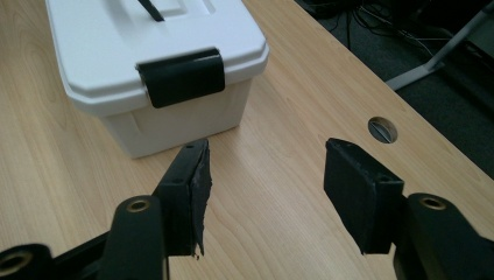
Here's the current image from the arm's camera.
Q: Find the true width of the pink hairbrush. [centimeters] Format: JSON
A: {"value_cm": null}
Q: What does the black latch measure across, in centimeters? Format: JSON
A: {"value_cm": 3.7}
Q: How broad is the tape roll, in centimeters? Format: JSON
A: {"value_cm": null}
